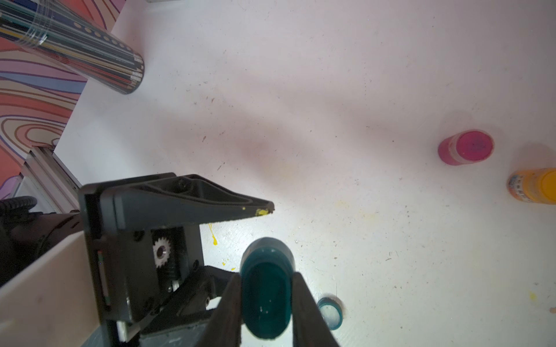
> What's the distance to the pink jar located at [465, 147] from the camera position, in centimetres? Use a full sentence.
The distance between the lens and the pink jar located at [465, 147] is 20.4 cm.
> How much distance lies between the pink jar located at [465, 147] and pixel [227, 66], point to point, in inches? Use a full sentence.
Measured in 3D, the distance from the pink jar located at [465, 147] to pixel [227, 66] is 13.2 in.
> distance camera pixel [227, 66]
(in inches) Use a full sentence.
The range from the camera to pixel [227, 66] is 12.9 in.
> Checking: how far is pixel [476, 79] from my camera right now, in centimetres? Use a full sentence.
In this image, the depth of pixel [476, 79] is roughly 23.2 cm.
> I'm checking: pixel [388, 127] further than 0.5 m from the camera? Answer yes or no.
no
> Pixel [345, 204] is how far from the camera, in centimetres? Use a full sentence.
Pixel [345, 204] has a depth from the camera of 26.4 cm.
